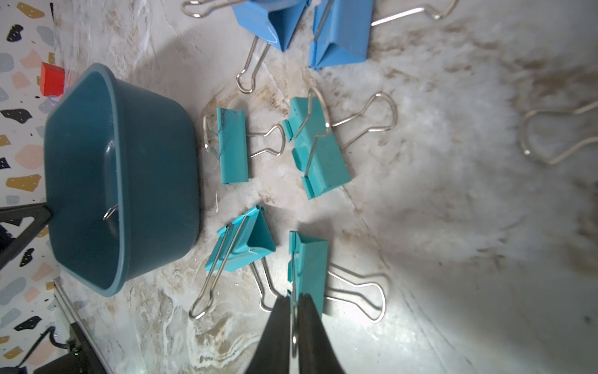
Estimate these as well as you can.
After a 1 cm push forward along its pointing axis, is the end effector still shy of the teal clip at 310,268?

Yes

